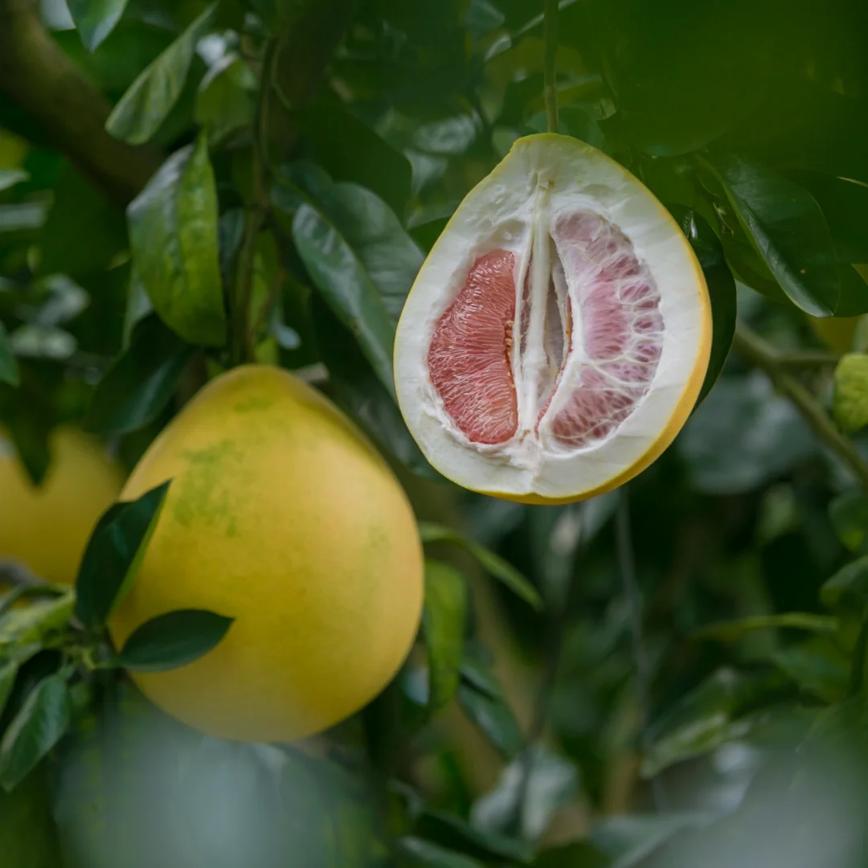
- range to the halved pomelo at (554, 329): 67.2 centimetres
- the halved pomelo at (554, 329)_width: 14.5 centimetres
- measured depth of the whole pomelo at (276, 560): 79.1 centimetres
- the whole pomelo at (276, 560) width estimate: 14.5 centimetres
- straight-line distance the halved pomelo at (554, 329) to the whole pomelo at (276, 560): 20.5 centimetres
